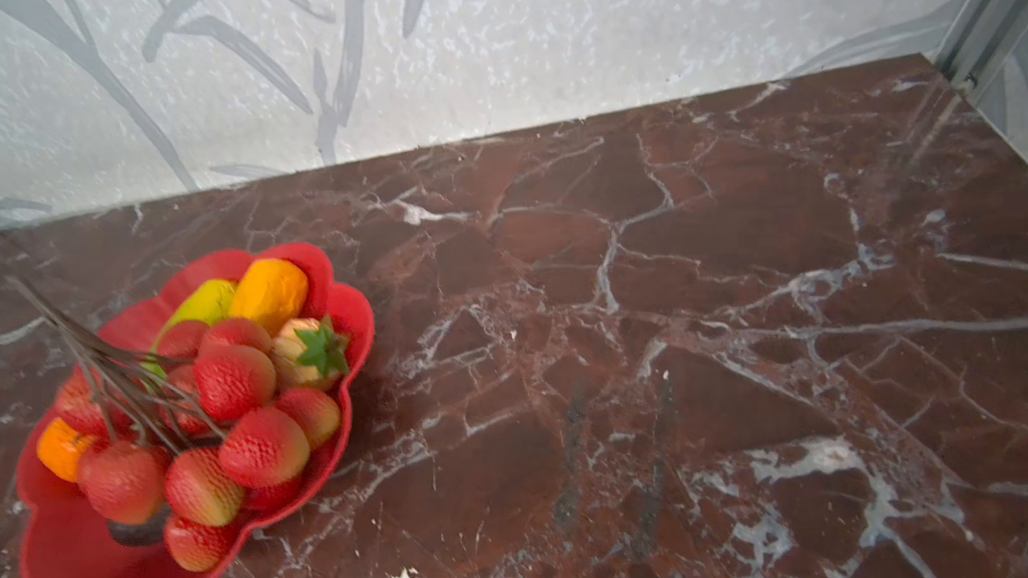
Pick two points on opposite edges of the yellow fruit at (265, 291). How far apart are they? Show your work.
True size ≈ 4.7 cm
Opposite edges: (240, 281), (301, 307)
Size in the image = √((301 − 240)² + (307 − 281)²) = 66 px
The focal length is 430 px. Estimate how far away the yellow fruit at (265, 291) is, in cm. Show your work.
Depth = focal length × true size ÷ size in the image = 430 × 4.7 ÷ 66 = 30.6 cm
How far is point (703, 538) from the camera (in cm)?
22.2
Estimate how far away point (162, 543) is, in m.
0.27
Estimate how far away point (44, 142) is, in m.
0.55
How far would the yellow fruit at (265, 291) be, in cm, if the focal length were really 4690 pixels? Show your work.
Depth = focal length × true size ÷ size in the image = 4690 × 4.7 ÷ 66 = 334.0 cm
